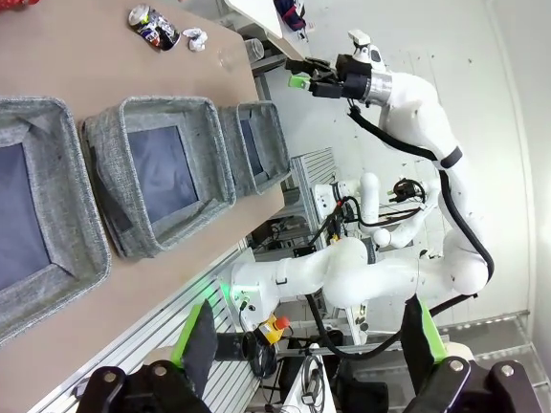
excess range of the surface at (x=248, y=368) relative to the surface at (x=10, y=249) (feet)	2.3
distant one of the surface at (x=241, y=397), the surface at (x=486, y=300)	surface at (x=486, y=300)
the surface at (x=347, y=184) vs the surface at (x=527, y=188) nearer	surface at (x=347, y=184)
estimated depth of the surface at (x=511, y=249) (feet)	10.3
